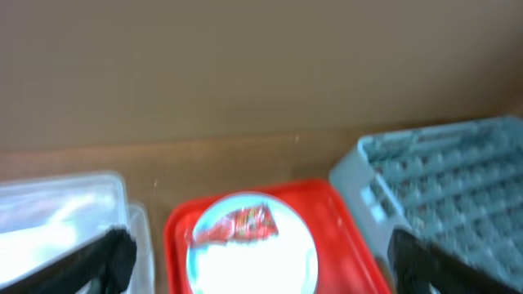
* **gripper tip distance to the red wrapper:** 32.3 cm.
* **the red tray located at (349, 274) sideways distance from gripper:** Right by 13.5 cm.
* **the red tray z distance from camera:** 40.5 cm.
* **gripper line to the red tray, vertical (wrist cam):** Down by 28.1 cm.
